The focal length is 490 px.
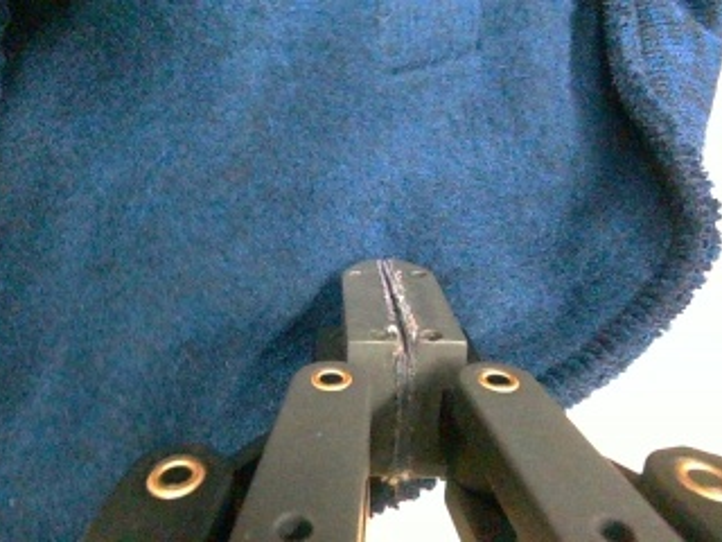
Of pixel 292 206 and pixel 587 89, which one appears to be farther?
pixel 587 89

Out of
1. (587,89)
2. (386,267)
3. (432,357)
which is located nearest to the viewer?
(432,357)

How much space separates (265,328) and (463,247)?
4.5 centimetres

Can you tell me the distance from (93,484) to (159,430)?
0.01m

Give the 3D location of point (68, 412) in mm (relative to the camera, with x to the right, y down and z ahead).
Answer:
(-55, 26, 89)

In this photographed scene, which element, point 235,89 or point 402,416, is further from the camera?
point 235,89

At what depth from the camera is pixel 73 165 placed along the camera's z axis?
9.6 centimetres

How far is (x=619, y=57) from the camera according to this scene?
120 millimetres

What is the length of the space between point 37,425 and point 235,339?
3.9 centimetres

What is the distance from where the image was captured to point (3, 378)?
89 millimetres

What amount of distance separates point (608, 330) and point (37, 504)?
114mm

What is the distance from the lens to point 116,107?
9.9 cm

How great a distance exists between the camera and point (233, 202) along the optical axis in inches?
3.86

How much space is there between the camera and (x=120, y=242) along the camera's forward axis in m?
0.10

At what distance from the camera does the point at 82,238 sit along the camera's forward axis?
0.09 meters

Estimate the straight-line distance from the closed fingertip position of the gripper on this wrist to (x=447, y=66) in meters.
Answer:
0.06

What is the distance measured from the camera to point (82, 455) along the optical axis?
0.09 metres

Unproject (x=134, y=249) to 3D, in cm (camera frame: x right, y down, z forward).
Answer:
(-4.5, -0.4, 9.4)

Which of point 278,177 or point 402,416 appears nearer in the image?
point 402,416

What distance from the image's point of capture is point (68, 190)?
9.5cm

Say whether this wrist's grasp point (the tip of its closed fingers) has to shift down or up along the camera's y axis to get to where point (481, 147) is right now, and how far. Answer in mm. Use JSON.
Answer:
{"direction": "up", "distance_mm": 35}

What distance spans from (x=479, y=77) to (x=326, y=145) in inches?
1.66

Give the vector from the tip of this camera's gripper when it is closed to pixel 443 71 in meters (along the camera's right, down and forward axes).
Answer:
(0.014, -0.055, 0.002)

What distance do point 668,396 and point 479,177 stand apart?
7.6cm

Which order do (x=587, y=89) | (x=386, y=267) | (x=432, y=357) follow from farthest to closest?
(x=587, y=89) → (x=386, y=267) → (x=432, y=357)

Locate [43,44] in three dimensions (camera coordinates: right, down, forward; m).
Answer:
(-0.067, -0.048, 0.099)

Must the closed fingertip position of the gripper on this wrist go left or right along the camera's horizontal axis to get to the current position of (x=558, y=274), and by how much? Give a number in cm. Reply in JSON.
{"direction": "right", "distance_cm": 3.8}
